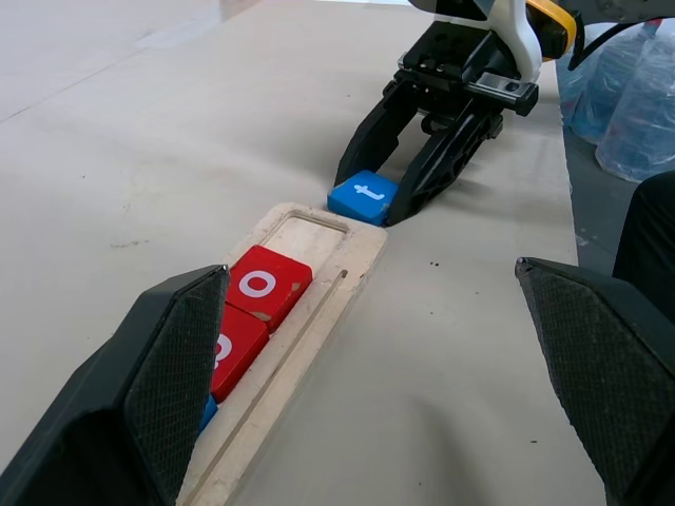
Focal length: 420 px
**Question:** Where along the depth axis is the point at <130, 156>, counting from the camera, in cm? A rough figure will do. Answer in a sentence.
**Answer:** It's roughly 26cm from the lens.

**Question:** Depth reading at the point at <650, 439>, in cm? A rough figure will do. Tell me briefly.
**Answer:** 6cm from the camera.

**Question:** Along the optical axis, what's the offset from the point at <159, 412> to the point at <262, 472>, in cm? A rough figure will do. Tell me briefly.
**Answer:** Around 6cm deeper.

